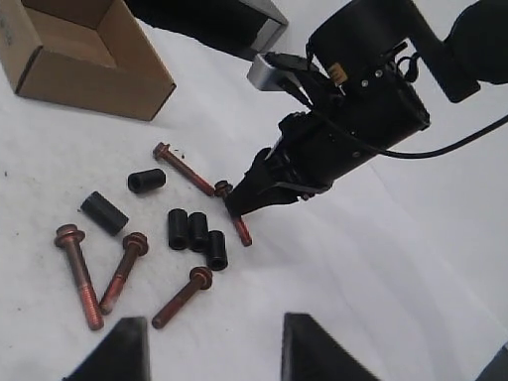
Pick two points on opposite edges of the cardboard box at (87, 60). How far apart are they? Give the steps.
True span ≈ 15.4 cm
Edges: (0, 60), (159, 60)
Apparent span = 159 - 0 = 159 px
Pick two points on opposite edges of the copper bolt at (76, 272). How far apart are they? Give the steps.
True span ≈ 6.8 cm
Edges: (67, 224), (87, 322)
Apparent span = √((87 - 67)² + (322 - 224)²) = 100 px
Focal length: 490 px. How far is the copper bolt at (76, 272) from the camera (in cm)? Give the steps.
Depth = focal length · true span / apparent span = 490 · 6.8 / 100 = 33.3 cm
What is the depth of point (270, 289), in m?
0.453
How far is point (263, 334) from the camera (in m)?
0.406
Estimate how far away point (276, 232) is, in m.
0.527
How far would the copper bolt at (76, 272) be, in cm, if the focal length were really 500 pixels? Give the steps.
Depth = focal length · true span / apparent span = 500 · 6.8 / 100 = 34.0 cm
